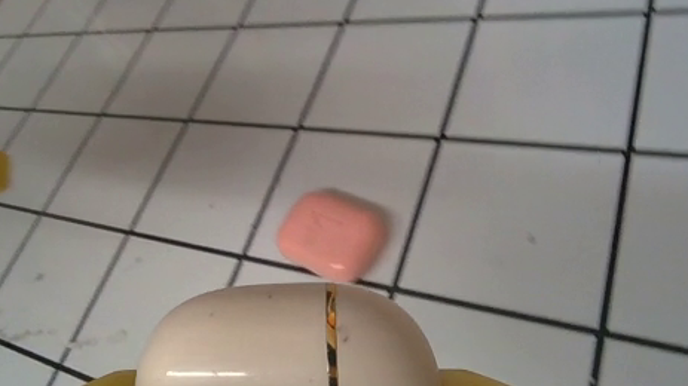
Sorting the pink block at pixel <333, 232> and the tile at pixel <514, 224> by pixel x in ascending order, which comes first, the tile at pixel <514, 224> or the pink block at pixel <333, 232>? the pink block
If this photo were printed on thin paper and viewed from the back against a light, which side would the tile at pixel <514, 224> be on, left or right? left
